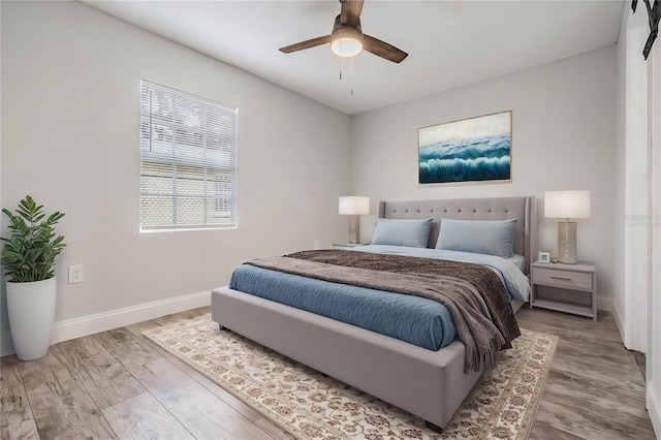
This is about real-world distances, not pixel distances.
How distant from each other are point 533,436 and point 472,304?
62cm

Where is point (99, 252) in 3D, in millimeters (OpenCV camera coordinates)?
(-1929, 272, 2605)

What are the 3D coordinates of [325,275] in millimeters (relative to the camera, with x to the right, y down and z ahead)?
(-32, 378, 2131)

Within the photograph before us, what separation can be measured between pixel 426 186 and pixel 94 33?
12.6 feet

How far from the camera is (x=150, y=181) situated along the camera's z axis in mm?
2939

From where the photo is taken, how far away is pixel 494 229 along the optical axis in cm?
320

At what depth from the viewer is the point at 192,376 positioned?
191 centimetres

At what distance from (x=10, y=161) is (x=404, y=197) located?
4.05m

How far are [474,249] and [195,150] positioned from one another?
3082 millimetres

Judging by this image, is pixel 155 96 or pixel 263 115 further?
pixel 263 115

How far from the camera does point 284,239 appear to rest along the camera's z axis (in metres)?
4.14

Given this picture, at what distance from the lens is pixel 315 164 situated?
459 centimetres

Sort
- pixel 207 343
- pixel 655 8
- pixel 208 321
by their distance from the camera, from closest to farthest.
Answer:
pixel 655 8, pixel 207 343, pixel 208 321

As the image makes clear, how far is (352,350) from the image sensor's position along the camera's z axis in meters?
1.66

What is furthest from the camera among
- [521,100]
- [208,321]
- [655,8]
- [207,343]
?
[521,100]

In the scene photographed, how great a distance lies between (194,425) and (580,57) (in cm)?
449

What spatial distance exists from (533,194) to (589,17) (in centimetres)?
167

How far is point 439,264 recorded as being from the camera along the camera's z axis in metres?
2.54

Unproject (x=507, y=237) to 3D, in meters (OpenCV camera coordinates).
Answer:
(1.79, 0.17, 3.14)

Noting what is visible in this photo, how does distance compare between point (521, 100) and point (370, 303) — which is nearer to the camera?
point (370, 303)

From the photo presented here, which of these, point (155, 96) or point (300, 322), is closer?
point (300, 322)

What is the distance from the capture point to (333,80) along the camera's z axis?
12.6ft

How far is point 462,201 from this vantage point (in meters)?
3.81
